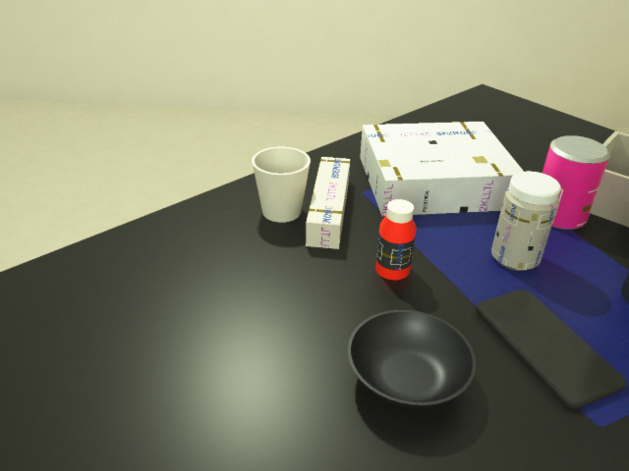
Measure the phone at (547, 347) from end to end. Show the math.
Real size ≈ 15.4 cm
Opposite edges: (493, 298), (602, 398)
Size in pixels = √((602 - 493)² + (398 - 298)²) = 148 px
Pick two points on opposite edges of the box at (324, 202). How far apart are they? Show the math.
Real size ≈ 4.4 cm
Opposite edges: (311, 200), (344, 205)
Size in pixels = √((344 - 311)² + (205 - 200)²) = 33 px
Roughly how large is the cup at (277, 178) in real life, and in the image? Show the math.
Real size ≈ 10.3 cm
Opposite edges: (270, 219), (283, 147)
Size in pixels = √((283 - 270)² + (219 - 147)²) = 73 px
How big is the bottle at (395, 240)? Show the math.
Real size ≈ 9.8 cm
Opposite edges: (390, 279), (402, 200)
Size in pixels = √((402 - 390)² + (279 - 200)²) = 80 px
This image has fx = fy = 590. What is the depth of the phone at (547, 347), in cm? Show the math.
Depth = focal length × real size / size in pixels = 590 × 15.4 / 148 = 61.4 cm
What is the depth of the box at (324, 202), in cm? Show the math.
Depth = focal length × real size / size in pixels = 590 × 4.4 / 33 = 78.7 cm
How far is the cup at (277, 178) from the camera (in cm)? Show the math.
Depth = focal length × real size / size in pixels = 590 × 10.3 / 73 = 83.2 cm
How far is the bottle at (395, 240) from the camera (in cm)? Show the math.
Depth = focal length × real size / size in pixels = 590 × 9.8 / 80 = 72.3 cm
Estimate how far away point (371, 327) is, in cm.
61.0
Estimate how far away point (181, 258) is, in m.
0.738
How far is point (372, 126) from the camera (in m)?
0.926
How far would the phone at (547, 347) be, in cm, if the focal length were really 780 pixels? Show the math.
Depth = focal length × real size / size in pixels = 780 × 15.4 / 148 = 81.2 cm
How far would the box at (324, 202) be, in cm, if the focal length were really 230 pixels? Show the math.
Depth = focal length × real size / size in pixels = 230 × 4.4 / 33 = 30.7 cm
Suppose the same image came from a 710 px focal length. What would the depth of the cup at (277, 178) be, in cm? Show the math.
Depth = focal length × real size / size in pixels = 710 × 10.3 / 73 = 100.2 cm
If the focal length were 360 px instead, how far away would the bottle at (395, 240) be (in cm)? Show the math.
Depth = focal length × real size / size in pixels = 360 × 9.8 / 80 = 44.1 cm
